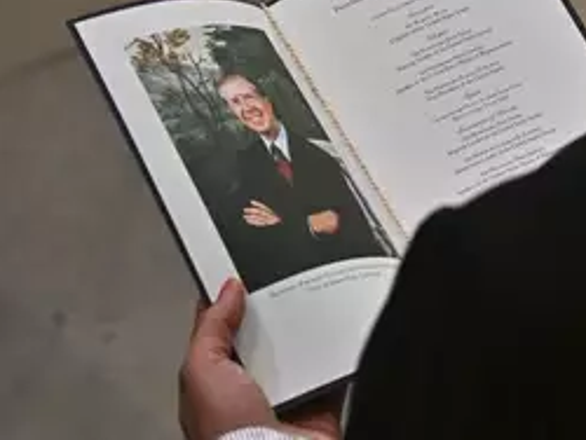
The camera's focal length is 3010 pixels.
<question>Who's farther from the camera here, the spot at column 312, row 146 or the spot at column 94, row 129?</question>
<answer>The spot at column 94, row 129</answer>
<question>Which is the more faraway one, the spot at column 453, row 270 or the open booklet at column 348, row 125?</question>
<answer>The open booklet at column 348, row 125</answer>
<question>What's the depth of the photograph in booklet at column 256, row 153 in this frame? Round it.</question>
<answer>5 feet</answer>
